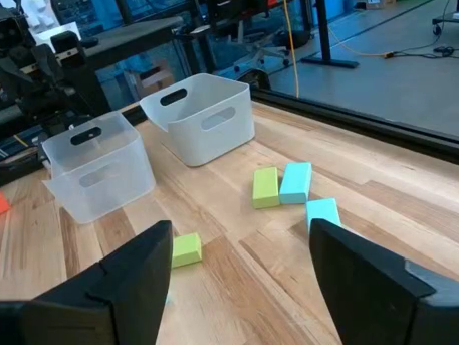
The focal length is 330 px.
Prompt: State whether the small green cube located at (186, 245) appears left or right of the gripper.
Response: left

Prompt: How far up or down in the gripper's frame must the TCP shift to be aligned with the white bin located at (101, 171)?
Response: down 8.7 cm

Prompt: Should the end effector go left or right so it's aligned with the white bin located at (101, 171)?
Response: left

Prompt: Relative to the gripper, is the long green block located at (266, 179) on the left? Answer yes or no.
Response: no

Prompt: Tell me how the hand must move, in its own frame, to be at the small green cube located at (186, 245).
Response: left 4.0 cm, down 12.9 cm and forward 19.4 cm

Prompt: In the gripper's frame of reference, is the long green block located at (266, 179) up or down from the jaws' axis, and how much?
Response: down 8.5 cm

